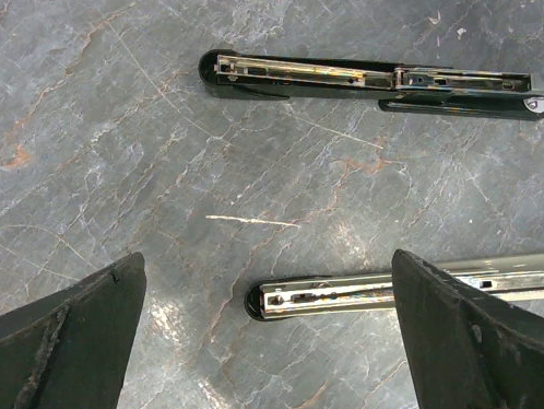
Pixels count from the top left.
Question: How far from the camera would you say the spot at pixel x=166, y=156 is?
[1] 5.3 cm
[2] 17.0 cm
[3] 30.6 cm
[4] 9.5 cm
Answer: 3

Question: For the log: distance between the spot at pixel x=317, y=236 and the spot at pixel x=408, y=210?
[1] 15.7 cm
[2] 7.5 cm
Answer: 2

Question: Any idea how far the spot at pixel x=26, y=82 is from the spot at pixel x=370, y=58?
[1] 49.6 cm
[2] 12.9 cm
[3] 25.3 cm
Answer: 3

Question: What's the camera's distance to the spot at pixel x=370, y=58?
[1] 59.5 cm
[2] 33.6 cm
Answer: 2

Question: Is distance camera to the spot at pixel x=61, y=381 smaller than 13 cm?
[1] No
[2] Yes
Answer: 2

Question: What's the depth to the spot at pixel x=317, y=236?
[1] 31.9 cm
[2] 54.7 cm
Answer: 1

